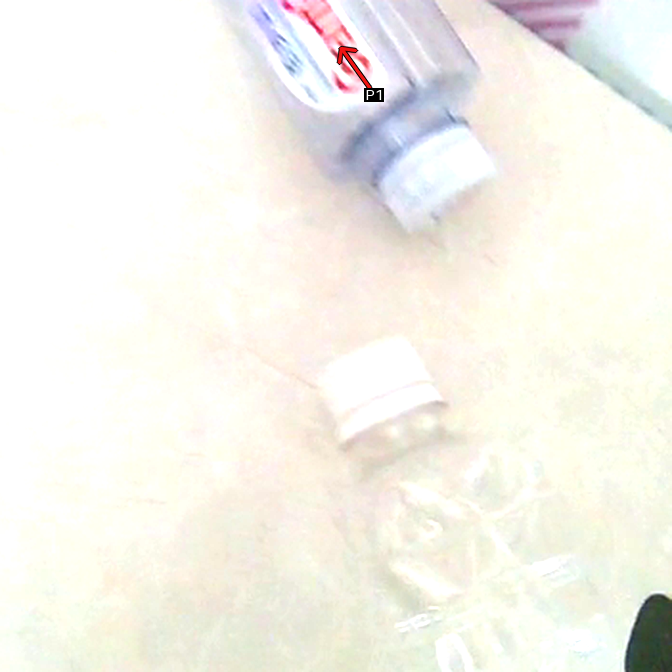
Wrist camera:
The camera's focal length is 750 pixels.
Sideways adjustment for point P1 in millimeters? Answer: 25 millimetres right, more or less.
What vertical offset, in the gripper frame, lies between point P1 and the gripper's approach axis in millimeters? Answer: Roughly 57 millimetres up.
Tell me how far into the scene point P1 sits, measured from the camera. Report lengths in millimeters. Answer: 212 millimetres or so.
